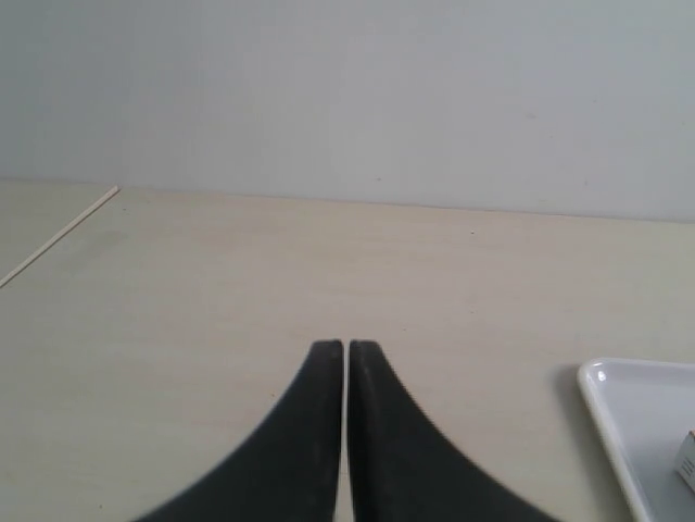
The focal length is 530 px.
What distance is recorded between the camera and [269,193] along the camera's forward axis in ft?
2.313

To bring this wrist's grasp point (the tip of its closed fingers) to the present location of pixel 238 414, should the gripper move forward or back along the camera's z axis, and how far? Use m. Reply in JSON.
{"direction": "forward", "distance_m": 0.253}

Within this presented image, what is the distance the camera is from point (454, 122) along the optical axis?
24.71 inches

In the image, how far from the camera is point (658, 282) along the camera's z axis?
53.0 centimetres

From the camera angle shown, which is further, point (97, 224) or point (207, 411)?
point (97, 224)

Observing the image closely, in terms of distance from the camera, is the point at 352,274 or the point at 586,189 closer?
the point at 352,274

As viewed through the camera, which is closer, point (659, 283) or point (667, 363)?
point (667, 363)

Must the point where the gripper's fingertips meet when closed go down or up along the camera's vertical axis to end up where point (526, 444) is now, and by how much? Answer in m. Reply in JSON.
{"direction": "down", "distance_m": 0.103}

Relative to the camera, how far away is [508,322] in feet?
1.540

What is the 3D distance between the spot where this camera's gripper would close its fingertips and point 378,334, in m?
0.338

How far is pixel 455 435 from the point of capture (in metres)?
0.359

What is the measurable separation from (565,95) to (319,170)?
0.297 m

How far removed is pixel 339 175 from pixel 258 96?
0.137m

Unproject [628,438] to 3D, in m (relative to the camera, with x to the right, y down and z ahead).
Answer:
(0.187, 0.133, 0.357)

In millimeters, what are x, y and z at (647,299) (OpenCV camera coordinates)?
(281, 58, 503)

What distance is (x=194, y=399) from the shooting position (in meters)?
0.384

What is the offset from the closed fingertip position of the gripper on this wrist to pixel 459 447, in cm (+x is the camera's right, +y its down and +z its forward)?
(7.3, 10.5, 23.0)

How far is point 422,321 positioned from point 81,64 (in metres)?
0.496

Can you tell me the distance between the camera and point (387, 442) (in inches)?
3.01

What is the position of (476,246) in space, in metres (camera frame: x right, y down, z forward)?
(0.146, 0.010, 0.595)

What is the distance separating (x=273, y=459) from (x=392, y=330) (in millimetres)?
394

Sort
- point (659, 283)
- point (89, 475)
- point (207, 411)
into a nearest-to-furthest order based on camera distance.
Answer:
1. point (89, 475)
2. point (207, 411)
3. point (659, 283)

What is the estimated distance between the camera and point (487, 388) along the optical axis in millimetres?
397

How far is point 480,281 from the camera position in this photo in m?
0.531

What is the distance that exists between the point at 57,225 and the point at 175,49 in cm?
24.4

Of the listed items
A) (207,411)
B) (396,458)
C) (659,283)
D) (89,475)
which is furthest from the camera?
(659,283)

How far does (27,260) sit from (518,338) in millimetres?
486
